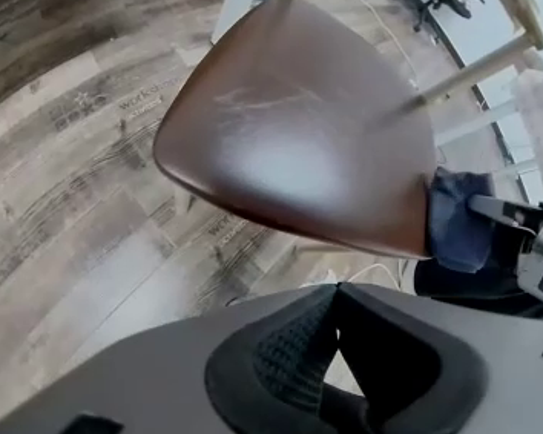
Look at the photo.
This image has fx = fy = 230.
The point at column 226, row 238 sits 60.9 centimetres from the camera.
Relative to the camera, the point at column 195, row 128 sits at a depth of 19.1 centimetres.
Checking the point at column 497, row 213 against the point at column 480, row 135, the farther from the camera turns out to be the point at column 480, row 135.
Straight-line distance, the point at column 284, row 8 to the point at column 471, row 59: 276.3 centimetres.
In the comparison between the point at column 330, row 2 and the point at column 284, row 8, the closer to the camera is the point at column 284, row 8.
